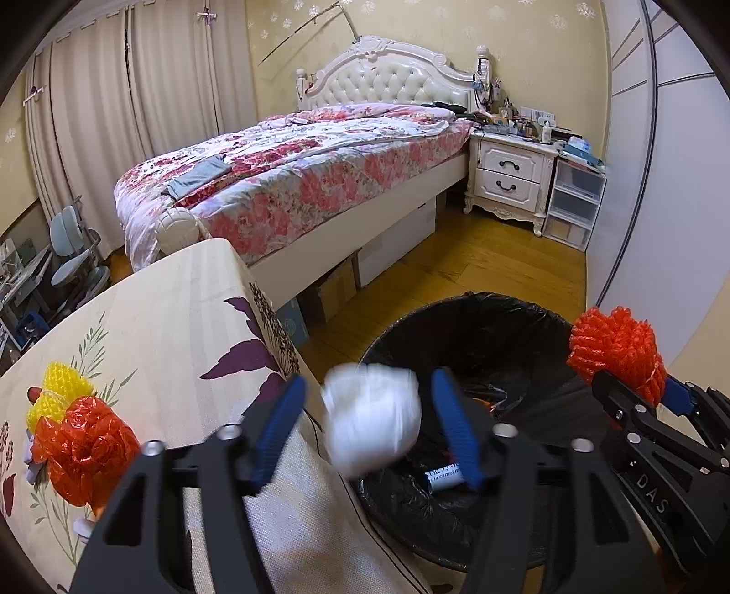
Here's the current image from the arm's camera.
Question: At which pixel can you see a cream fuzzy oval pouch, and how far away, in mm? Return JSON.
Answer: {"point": null, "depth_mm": null}

Question: The spot at pixel 364,96 to the spot at pixel 220,101, how far in mm? Return JSON.
Answer: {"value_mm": 1549}

Question: Less than 100 millimetres from the camera: is that where the spot at pixel 515,395 is? Return JSON.
Answer: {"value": false}

Question: The bin seen at 502,315 closer than 700 millimetres to the lens? Return JSON.
Answer: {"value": true}

